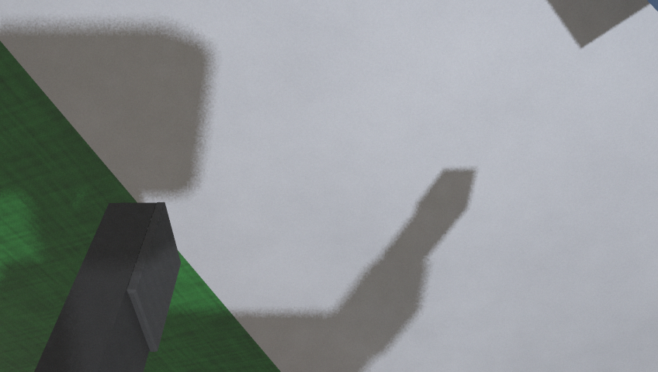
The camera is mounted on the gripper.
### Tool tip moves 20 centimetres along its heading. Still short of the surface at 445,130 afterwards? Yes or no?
No.

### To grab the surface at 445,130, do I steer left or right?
Right.

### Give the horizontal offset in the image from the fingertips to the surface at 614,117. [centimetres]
7.8 centimetres to the right.

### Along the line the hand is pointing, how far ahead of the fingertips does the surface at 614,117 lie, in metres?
0.081 metres.

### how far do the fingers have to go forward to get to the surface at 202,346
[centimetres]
9.1 centimetres.

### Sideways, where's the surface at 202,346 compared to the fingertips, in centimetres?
8.5 centimetres to the left.

